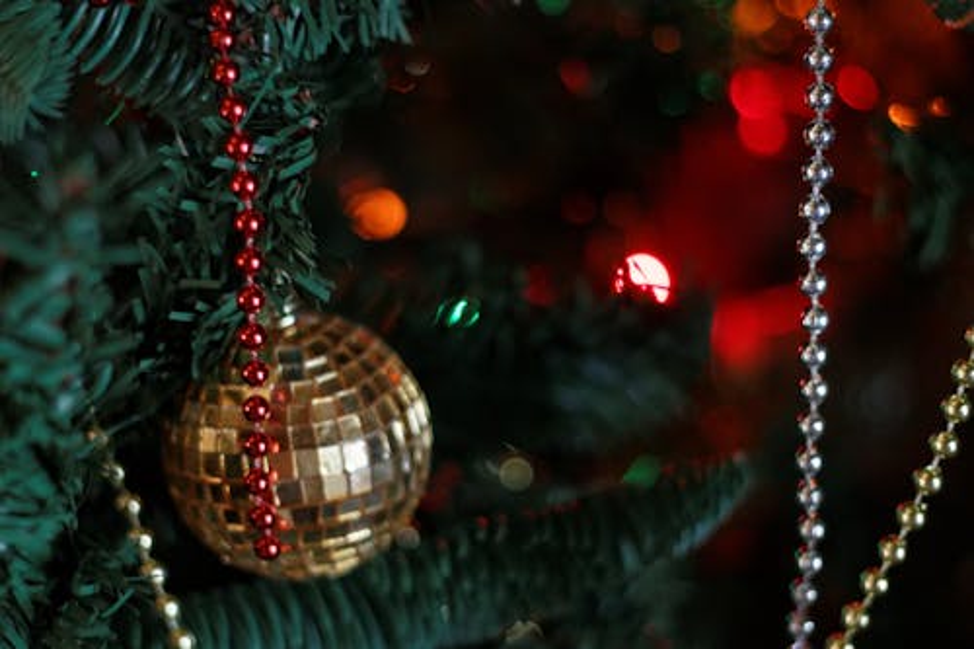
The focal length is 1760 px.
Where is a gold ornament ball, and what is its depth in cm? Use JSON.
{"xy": [316, 455], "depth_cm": 39.0}
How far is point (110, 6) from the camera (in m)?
0.384
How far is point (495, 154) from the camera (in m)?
0.521
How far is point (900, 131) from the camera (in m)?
0.476
